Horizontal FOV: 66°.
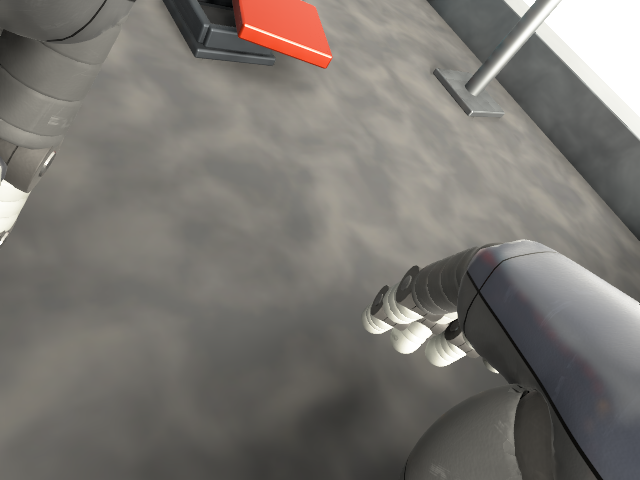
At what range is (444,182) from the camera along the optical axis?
0.419 m

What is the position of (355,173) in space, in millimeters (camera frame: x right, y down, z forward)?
(26, -49, 364)

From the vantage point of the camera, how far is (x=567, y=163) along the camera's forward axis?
58.9cm

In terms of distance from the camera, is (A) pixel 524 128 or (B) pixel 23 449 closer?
(B) pixel 23 449

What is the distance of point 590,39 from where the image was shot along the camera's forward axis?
1851mm

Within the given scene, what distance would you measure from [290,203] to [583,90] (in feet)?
1.456

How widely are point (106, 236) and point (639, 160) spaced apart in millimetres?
552

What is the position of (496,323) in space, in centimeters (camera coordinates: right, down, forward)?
(4.0, 1.9, 11.1)

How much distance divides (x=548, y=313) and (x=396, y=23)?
0.570 metres

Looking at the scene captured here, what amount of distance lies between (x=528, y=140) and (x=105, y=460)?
54.4 centimetres

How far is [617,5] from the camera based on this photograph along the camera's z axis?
1771 millimetres

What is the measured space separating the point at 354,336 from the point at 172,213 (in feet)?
0.387

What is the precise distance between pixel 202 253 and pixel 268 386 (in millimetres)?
76

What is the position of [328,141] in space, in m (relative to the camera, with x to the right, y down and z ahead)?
(0.006, -0.074, 0.372)

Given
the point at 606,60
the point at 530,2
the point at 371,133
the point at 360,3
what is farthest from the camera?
the point at 530,2

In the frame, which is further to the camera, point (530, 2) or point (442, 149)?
point (530, 2)

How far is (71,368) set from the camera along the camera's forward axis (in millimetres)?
192

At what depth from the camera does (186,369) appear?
8.40 inches

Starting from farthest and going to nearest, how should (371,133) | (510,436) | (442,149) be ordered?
(442,149), (371,133), (510,436)

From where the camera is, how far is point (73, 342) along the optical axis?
7.78 inches

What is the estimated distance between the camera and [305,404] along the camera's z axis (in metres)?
0.231

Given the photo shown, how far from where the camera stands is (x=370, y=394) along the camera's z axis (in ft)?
0.826

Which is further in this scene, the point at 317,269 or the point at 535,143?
the point at 535,143
